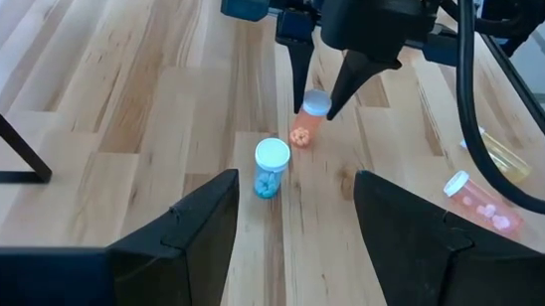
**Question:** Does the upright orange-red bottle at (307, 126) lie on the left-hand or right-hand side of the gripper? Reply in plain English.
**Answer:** That's right.

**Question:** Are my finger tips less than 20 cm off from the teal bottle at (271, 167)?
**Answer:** yes

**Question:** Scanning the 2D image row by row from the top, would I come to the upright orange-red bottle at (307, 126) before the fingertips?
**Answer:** Yes.

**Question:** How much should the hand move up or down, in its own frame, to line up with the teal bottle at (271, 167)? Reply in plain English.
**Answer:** Move 5.2 cm down.

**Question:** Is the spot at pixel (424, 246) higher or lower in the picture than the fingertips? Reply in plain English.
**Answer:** In the picture, the spot at pixel (424, 246) appears lower than the fingertips.

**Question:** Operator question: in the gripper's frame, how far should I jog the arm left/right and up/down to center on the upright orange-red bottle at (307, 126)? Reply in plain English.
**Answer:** Shift 2.1 cm right and 4.4 cm down.

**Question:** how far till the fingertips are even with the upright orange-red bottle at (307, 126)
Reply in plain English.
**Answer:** 18.4 cm from the fingertips.

